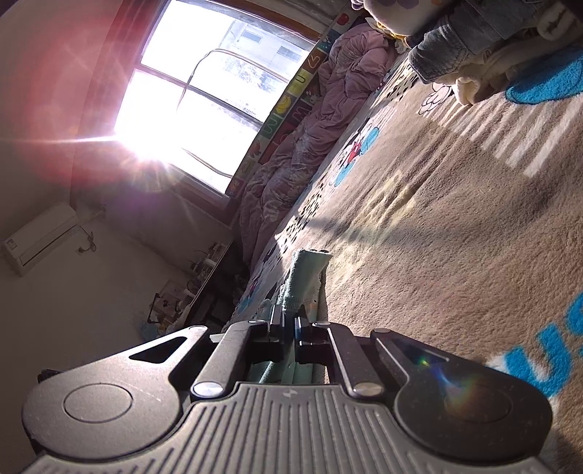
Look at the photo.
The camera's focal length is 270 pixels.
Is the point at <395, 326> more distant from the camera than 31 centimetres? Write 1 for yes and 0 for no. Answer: 0
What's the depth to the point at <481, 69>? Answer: 16.9 centimetres
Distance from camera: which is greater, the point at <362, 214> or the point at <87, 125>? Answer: the point at <87, 125>
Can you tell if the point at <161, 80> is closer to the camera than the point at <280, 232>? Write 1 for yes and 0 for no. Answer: 0
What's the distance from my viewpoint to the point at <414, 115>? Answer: 36.2 centimetres
